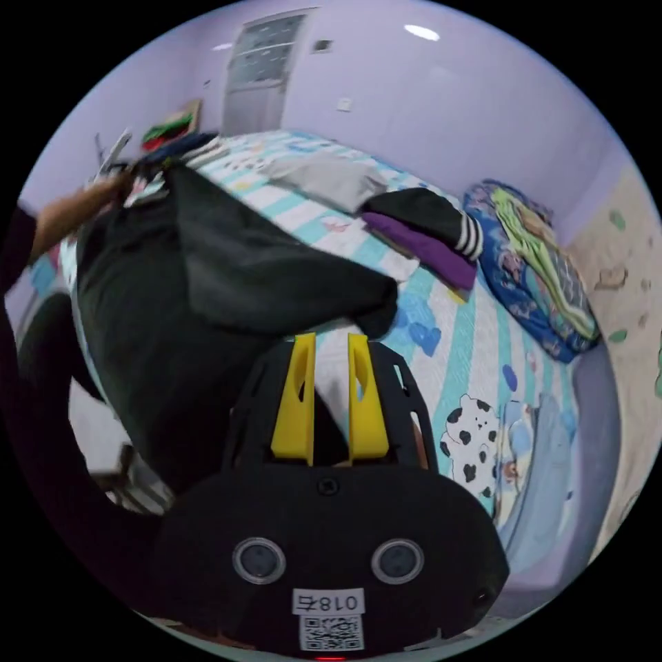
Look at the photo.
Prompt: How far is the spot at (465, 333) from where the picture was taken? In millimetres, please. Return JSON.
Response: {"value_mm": 399}

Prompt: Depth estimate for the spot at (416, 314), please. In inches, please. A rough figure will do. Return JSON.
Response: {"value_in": 15}

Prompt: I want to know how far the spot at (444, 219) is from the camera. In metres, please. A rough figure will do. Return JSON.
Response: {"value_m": 0.43}

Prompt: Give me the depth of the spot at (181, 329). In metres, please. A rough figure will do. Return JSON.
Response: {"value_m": 0.24}

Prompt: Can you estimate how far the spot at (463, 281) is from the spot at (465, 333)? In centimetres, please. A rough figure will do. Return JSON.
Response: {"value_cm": 14}

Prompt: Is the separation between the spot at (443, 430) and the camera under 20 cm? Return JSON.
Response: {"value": false}

